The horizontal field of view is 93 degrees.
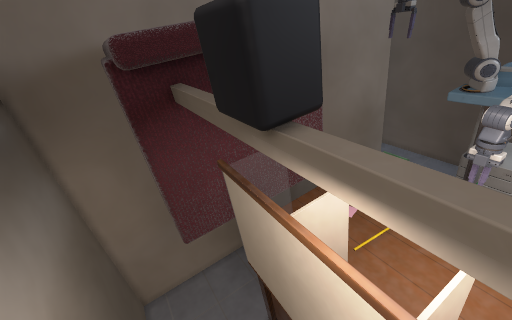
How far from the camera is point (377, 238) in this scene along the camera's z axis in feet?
3.392

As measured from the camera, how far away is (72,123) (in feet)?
3.853

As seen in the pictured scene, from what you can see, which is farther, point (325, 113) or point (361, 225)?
point (325, 113)

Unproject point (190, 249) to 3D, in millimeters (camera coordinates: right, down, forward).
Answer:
(-483, 661, 1806)

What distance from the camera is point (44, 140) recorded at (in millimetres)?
1141

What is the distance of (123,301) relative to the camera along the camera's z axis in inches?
54.53

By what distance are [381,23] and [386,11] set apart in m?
0.097

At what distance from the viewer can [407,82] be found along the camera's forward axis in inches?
102.59

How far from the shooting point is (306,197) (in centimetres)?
133.8

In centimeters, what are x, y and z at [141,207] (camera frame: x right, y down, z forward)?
(-70.1, 29.1, 149.8)

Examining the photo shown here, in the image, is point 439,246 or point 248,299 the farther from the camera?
point 248,299

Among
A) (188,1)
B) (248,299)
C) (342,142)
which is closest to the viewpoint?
(342,142)

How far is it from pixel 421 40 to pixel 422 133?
94.9 centimetres

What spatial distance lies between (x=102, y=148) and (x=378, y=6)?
223.6 cm

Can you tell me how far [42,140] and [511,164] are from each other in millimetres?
2565

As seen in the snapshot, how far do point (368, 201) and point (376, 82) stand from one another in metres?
2.375

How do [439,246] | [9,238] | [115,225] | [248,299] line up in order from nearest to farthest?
[439,246] → [9,238] → [115,225] → [248,299]

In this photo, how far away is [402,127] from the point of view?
2850 mm

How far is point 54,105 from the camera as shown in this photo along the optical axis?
3.663ft

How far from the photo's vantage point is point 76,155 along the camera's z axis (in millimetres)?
1228

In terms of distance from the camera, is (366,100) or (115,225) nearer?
(115,225)

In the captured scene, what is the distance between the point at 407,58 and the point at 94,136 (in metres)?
2.848

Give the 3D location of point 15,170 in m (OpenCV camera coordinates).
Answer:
(-0.869, 0.038, 0.884)
